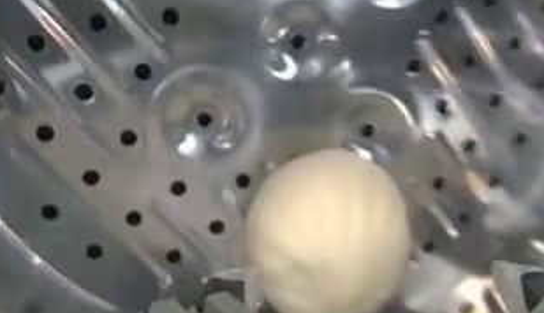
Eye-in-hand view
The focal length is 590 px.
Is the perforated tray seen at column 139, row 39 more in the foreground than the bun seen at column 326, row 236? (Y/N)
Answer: N
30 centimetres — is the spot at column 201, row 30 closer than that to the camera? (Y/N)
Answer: Y
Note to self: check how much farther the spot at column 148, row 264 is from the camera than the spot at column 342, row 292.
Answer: 5.0 centimetres
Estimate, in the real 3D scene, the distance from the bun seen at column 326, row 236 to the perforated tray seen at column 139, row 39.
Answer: 11.1 centimetres
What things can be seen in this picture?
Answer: There is a pale, rounded item, a shiny surface with holes in it, and parts of what may be a gripper at the bottom edge.
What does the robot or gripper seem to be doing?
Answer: It seems to be picking up or placing a pale, rounded item, though the photo doesn't show which.
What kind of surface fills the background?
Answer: It is a shiny, greyish surface dotted with small dark holes.
